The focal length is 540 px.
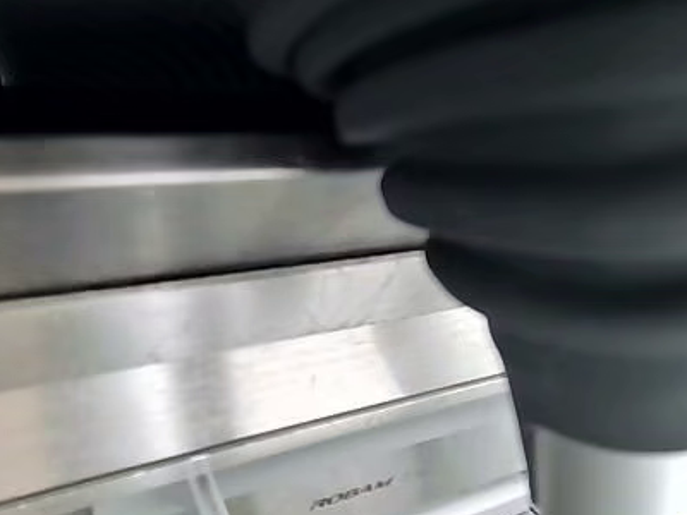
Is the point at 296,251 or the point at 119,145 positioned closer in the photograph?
the point at 119,145

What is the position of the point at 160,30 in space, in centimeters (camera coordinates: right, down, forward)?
(-2.5, -3.0, 7.3)

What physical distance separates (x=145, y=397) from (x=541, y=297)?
0.11 meters

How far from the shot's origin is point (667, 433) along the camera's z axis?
7.7 centimetres

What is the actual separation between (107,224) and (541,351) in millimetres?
66

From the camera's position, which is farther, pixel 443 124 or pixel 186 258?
pixel 186 258

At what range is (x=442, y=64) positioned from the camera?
0.207 feet

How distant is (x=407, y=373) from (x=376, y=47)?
161 millimetres

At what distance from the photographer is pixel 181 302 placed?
100 millimetres

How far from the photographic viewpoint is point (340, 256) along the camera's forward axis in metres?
0.12

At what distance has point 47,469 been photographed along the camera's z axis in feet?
0.45

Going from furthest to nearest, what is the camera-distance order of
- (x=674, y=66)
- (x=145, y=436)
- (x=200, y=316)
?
(x=145, y=436)
(x=200, y=316)
(x=674, y=66)

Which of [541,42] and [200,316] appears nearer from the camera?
[541,42]

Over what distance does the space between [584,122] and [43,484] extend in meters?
0.16

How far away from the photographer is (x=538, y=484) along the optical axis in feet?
0.29

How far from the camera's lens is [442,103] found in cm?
6.5

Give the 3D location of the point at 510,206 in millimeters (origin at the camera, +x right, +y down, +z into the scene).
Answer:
(19, -5, 65)

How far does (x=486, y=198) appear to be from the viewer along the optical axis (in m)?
0.07

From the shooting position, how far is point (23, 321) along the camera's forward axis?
87 millimetres

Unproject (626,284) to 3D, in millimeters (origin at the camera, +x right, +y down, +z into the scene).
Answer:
(32, 3, 66)

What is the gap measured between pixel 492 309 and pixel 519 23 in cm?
3.5

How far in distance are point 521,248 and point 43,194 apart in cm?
6.4

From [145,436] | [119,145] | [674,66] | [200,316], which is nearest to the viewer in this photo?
[674,66]
